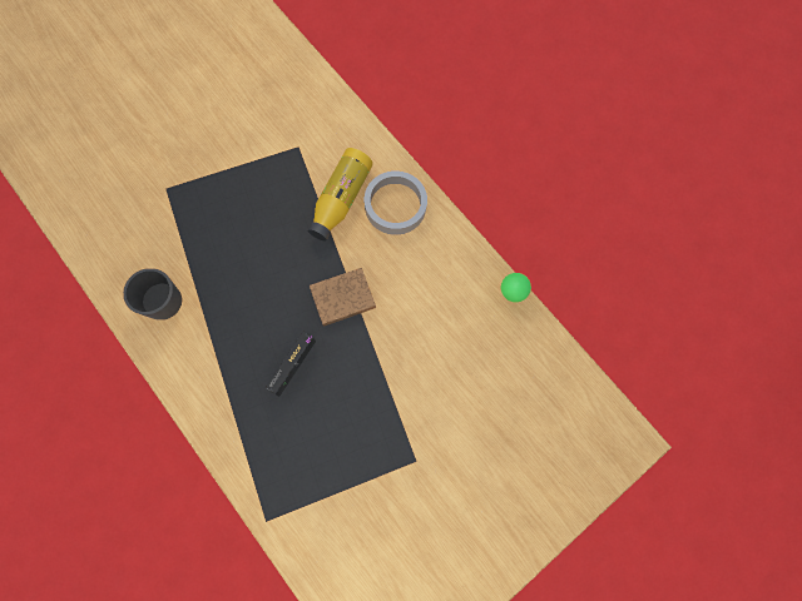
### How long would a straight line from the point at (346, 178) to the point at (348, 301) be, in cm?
~18 centimetres

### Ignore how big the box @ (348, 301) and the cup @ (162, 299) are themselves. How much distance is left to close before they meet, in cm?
~18 centimetres

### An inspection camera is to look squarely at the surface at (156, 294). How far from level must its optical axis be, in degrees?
~89°

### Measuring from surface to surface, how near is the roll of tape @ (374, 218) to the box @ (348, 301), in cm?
~7 centimetres

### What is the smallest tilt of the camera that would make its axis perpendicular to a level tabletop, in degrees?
~16°

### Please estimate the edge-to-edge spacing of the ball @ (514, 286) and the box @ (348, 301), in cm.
~18 centimetres

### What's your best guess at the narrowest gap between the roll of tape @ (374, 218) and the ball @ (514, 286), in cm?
~15 centimetres

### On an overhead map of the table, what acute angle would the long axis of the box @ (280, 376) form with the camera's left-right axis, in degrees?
~59°

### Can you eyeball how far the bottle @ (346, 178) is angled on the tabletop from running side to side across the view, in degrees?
~65°

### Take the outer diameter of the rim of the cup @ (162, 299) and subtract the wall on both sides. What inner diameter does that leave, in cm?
~6 centimetres

